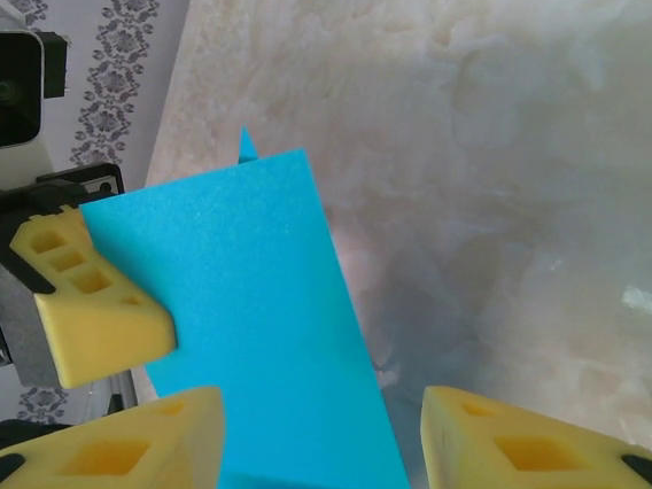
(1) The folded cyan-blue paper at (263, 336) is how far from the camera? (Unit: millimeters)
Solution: 120 millimeters.
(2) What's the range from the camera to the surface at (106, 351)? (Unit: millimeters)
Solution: 125 millimeters.
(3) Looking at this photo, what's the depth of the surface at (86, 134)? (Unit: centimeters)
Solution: 65.6 centimeters.
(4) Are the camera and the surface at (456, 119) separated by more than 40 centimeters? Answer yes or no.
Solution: No.
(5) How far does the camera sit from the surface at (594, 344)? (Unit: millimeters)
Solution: 113 millimeters.
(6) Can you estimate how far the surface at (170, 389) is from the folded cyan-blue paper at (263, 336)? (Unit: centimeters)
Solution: 4.2 centimeters.
